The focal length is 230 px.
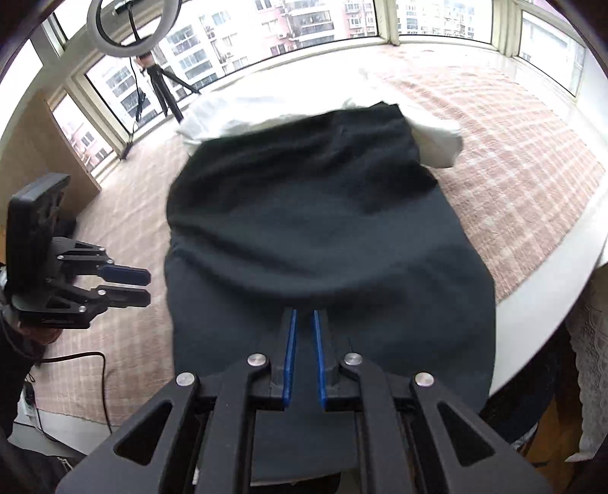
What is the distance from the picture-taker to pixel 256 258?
0.510 feet

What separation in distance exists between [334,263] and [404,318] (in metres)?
0.054

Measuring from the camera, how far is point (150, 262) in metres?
0.314

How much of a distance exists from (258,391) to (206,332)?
0.312 ft

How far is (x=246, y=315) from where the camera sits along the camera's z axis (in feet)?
0.476

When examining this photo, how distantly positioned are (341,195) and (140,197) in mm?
454

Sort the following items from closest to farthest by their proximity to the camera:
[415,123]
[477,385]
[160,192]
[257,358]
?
[257,358], [477,385], [415,123], [160,192]

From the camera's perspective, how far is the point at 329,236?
0.499 feet

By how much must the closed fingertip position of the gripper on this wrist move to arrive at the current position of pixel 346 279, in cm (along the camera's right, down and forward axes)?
(2.4, -2.3, 0.7)

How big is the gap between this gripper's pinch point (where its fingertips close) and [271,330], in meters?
0.026

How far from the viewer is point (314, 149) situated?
0.557 feet

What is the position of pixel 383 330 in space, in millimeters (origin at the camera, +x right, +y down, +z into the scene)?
(47, 43, 125)

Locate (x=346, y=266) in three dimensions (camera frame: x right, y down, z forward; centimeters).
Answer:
(2.6, 0.7, 14.0)

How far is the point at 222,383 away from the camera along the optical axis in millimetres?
61

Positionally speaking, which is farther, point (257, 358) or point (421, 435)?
point (257, 358)

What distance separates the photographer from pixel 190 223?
0.178m

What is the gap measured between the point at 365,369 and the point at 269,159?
16.2cm

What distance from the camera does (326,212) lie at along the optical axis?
6.25 inches

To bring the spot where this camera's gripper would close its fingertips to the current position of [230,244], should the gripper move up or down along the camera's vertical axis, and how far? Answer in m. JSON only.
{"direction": "up", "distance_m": 0.044}

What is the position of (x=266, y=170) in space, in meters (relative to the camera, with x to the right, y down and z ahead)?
(-0.029, -0.067, 0.177)

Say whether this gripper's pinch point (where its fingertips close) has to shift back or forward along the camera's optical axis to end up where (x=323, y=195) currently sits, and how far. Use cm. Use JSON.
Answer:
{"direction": "forward", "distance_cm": 3.5}

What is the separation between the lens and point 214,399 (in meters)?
0.060

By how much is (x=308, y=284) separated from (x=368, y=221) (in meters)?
0.058

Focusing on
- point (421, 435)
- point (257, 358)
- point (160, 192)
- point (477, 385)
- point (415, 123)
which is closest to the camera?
point (421, 435)

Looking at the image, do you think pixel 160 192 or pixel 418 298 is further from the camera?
pixel 160 192

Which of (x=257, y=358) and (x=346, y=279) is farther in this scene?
(x=346, y=279)

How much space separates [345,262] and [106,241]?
1.701 feet
